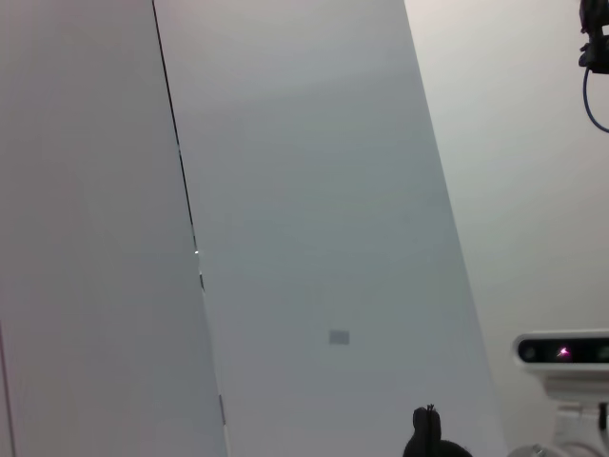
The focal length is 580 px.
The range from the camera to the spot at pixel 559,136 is 131.4 centimetres.
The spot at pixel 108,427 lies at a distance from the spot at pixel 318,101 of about 56.4 centimetres.
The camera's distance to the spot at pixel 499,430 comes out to 82.1 centimetres.
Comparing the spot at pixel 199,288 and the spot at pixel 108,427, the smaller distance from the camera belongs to the spot at pixel 108,427.
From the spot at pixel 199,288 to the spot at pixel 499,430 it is 48.8 centimetres.
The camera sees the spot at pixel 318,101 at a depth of 93.1 centimetres.
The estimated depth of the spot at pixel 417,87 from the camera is 90.2 centimetres.
